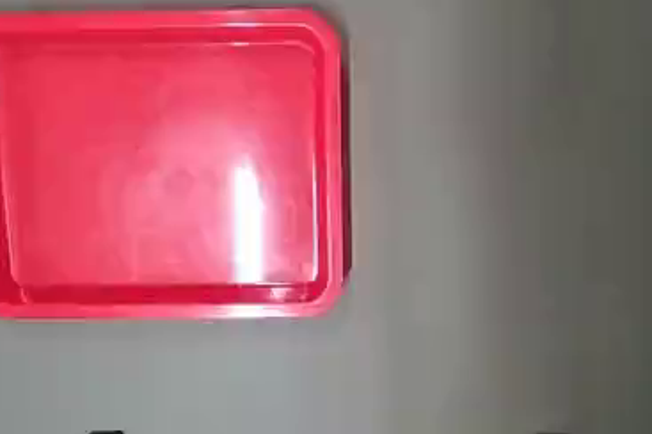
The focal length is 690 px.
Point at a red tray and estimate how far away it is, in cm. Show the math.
Pixel: (148, 162)
Edges: (146, 10), (152, 318)
Apparent size = √((152 - 146)² + (318 - 10)²) = 308 px
Actual size ≈ 26.5 cm
Distance = focal length × actual size / apparent size = 690 × 26.5 / 308 = 59.4 cm
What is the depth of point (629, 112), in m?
0.611
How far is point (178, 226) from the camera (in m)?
0.627
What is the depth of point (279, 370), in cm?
65.0
